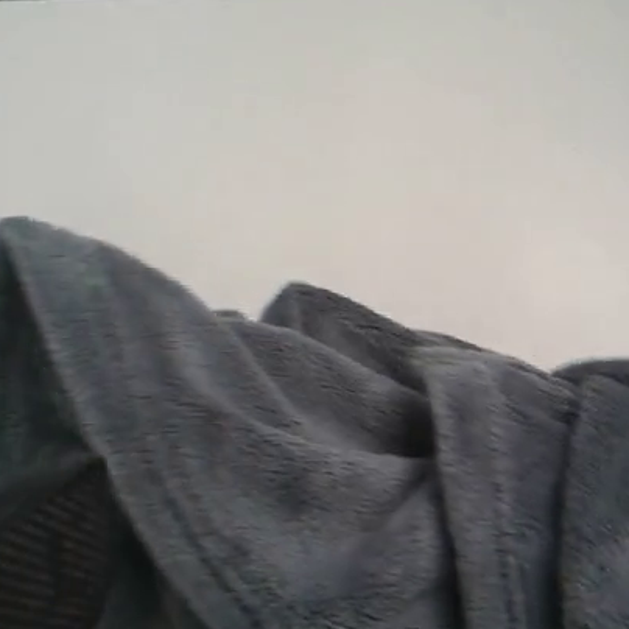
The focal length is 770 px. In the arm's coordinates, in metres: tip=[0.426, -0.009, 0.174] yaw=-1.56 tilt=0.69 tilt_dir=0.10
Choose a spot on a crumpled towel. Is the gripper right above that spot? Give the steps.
Crumpled towel: pixel (377, 509)
Spot straight below the gripper: (429, 573)
Error right in the picture ~ -0.016 m
Error up in the picture ~ 0.018 m
Picture right, in the arm's axes = (cos(yaw), sin(yaw)) = (cos(-1.56), sin(-1.56)) = (0.011, -1.000)
Picture up, in the arm's axes = (-sin(yaw), cos(yaw)) = (1.000, 0.011)
Move = error right * picture right + error up * picture up = -0.016 * (0.011, -1.000) + 0.018 * (1.000, 0.011) = (0.018, 0.016) m
Target = tip + move = (0.426, -0.009) + (0.018, 0.016) = (0.444, 0.007) m
Distance to move = sqrt(0.018**2 + 0.016**2) = 0.024 m
Lined up (within 0.02 m)? 0.024 >= 0.02, so no
